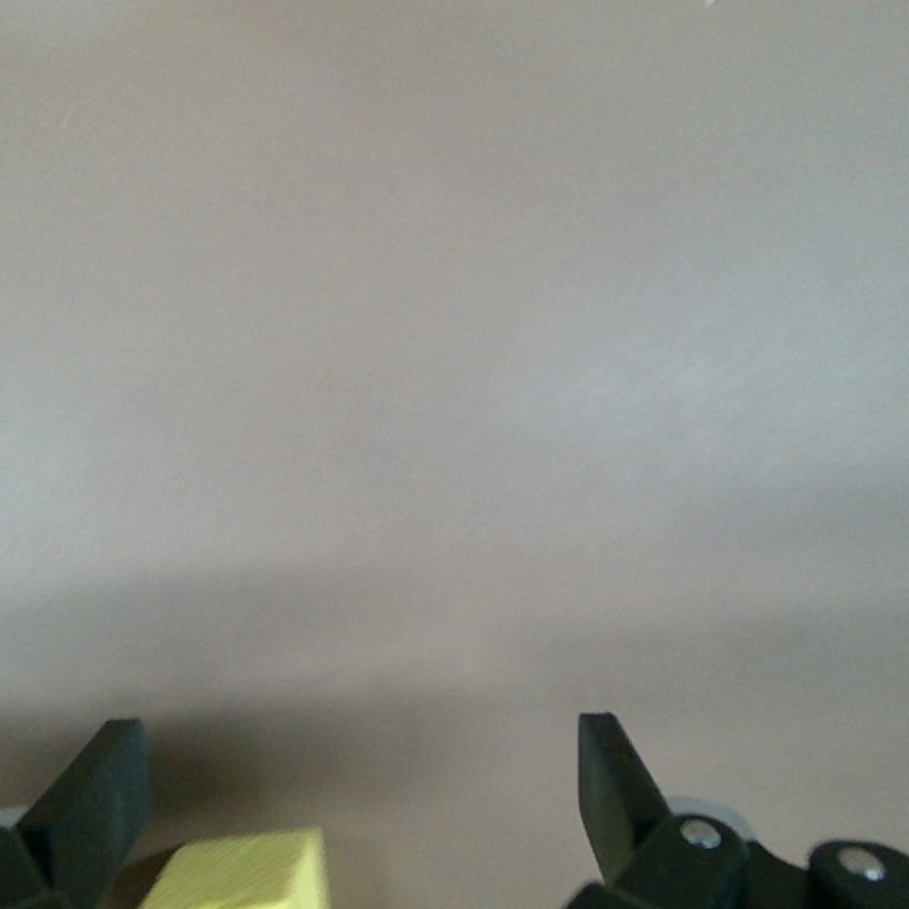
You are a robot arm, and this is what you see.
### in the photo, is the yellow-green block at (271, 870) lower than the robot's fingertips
Yes.

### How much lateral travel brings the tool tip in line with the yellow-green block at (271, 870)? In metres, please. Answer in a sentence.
The left-right offset of the yellow-green block at (271, 870) with respect to the end effector is 0.044 metres to the left.

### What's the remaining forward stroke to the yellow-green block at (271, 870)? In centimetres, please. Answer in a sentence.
Looking down the gripper's axis, the fingertips are behind the yellow-green block at (271, 870) by 10.8 centimetres.

